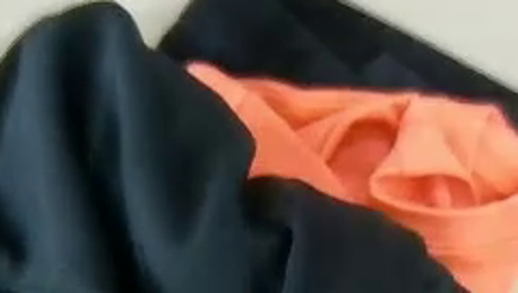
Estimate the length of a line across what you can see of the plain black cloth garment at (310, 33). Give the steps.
Actual span ≈ 16.5 cm
Opposite edges: (190, 2), (505, 84)
Span in pixels = √((505 - 190)² + (84 - 2)²) = 325 px
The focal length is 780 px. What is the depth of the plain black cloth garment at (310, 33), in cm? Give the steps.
Distance = focal length · actual span / span in pixels = 780 · 16.5 / 325 = 39.6 cm
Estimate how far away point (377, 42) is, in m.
0.39
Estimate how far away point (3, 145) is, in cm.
18.9
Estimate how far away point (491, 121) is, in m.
0.34
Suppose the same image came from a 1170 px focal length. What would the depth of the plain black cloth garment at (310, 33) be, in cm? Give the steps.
Distance = focal length · actual span / span in pixels = 1170 · 16.5 / 325 = 59.4 cm
